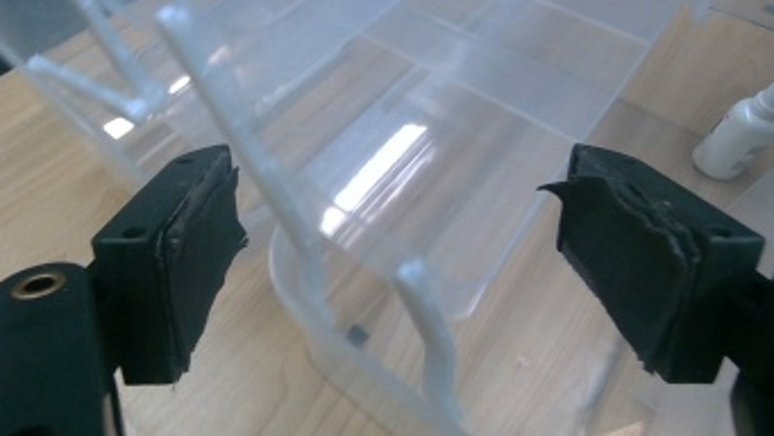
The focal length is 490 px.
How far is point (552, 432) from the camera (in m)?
0.25
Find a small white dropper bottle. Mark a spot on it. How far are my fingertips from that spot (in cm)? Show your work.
Where the fingertips would meet: at (407, 192), depth ≈ 11.2 cm
Small white dropper bottle: at (752, 128), depth ≈ 30.3 cm
Ahead = object depth - fingertip depth = 30.3 - 11.2 = 19.1 cm
Right of the fingertips ≈ 23.1 cm
Down from the fingertips ≈ -3.7 cm
Total distance = √(ahead² + right² + down²) = √(19.1² + 23.1² + (-3.7)²) = 30.2 cm
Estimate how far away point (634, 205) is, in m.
0.09
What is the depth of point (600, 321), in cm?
28.3
